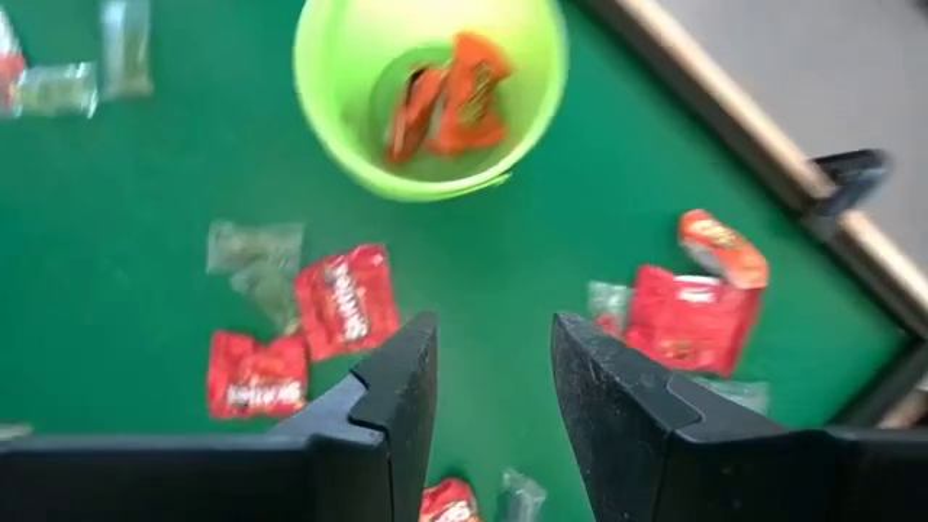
To check whether a tray fits between them, you run a ruler from the orange candy at (717, 245) toward the red wrapper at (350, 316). Which way in the picture does it point, right or left?
Answer: left
If this photo were mirrored top-to-bottom, would the red wrapper appear on the left or right of the orange candy at (717, 245)?
Answer: left
